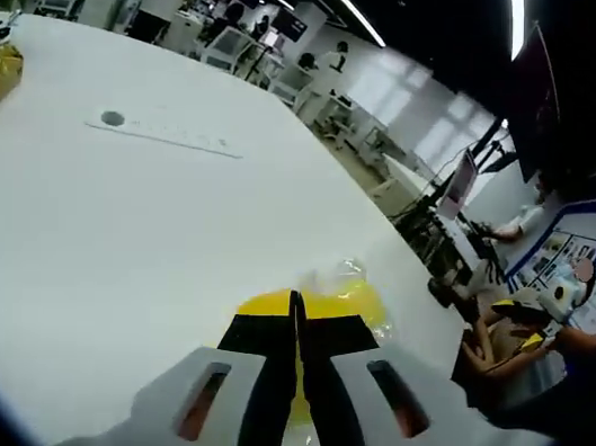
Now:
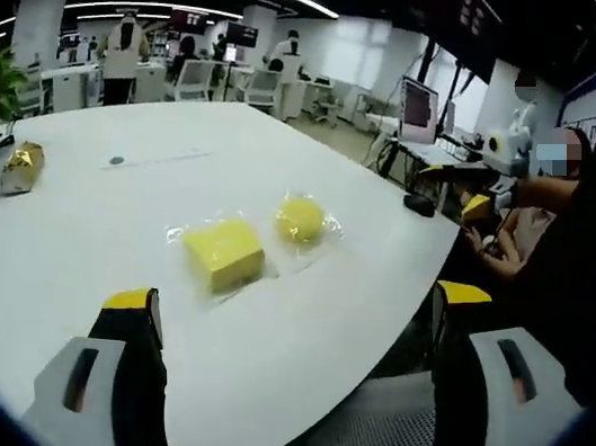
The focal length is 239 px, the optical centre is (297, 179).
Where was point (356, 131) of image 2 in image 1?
[358, 161]
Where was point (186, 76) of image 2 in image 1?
[221, 41]
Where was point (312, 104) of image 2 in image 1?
[326, 118]
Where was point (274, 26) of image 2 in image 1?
[320, 29]
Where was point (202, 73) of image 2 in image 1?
[237, 46]
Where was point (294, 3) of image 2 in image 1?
[348, 16]
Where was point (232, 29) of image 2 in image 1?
[282, 16]
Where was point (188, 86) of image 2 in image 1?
[219, 53]
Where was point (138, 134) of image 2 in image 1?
[153, 89]
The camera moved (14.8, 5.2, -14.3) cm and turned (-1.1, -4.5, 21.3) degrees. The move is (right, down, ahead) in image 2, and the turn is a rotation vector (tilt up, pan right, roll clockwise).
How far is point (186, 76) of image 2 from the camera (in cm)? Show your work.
Match in image 1: (221, 41)
Lens distortion: too large to triangulate
Depth ≈ 232.7 cm
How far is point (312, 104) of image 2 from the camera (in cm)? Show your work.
Match in image 1: (326, 118)
Lens distortion: small
Without the rotation = (326, 118) rotated by (1.1, 4.5, -21.3) degrees = (320, 103)
Disparity in x = 320 - 312 = 8 px, too small to triangulate
Depth ≈ 487.7 cm
